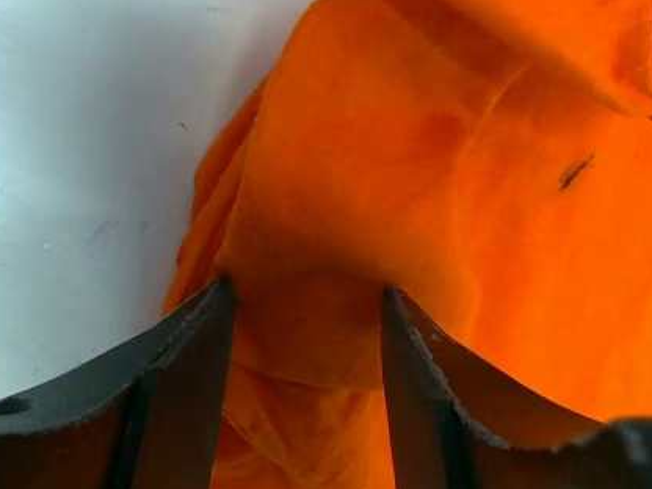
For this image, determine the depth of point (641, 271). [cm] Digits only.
22.8
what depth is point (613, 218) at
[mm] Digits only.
212
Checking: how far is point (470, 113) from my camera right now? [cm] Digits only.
15.0
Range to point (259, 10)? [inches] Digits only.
5.6
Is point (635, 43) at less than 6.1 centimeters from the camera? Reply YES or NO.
NO.
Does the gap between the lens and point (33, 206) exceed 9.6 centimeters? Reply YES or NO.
YES.
